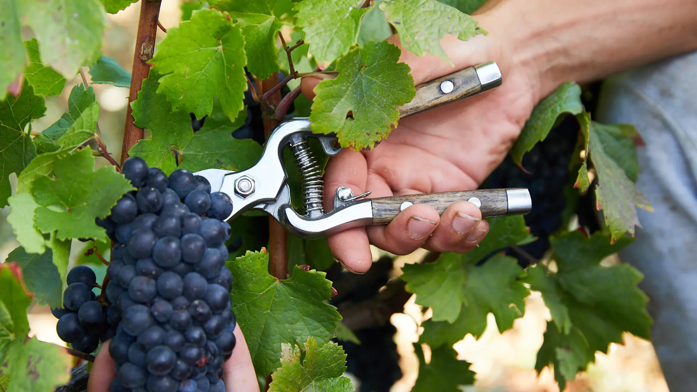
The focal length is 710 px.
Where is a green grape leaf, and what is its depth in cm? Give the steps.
Location: (586, 302)
Edge pixels: (562, 387), (599, 232)
Apparent size = √((599 − 562)² + (387 − 232)²) = 159 px
Actual size ≈ 10.7 cm
Distance from the camera = focal length × actual size / apparent size = 710 × 10.7 / 159 = 47.8 cm
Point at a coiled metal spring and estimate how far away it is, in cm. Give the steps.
Location: (309, 176)
Edge pixels: (301, 140), (316, 210)
Apparent size = √((316 − 301)² + (210 − 140)²) = 72 px
Actual size ≈ 3.9 cm
Distance from the camera = focal length × actual size / apparent size = 710 × 3.9 / 72 = 38.5 cm
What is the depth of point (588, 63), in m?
0.493
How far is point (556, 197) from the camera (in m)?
0.519
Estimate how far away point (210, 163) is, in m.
0.374
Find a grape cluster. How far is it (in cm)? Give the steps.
Location: (541, 184)
Edge pixels: (522, 266), (569, 115)
Apparent size = √((569 − 522)² + (266 − 115)²) = 158 px
Actual size ≈ 11.3 cm
Distance from the camera = focal length × actual size / apparent size = 710 × 11.3 / 158 = 50.8 cm
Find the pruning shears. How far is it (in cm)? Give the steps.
Location: (347, 204)
Edge pixels: (213, 190), (525, 190)
Apparent size = 525 − 213 = 312 px
Actual size ≈ 16.9 cm
Distance from the camera = focal length × actual size / apparent size = 710 × 16.9 / 312 = 38.5 cm
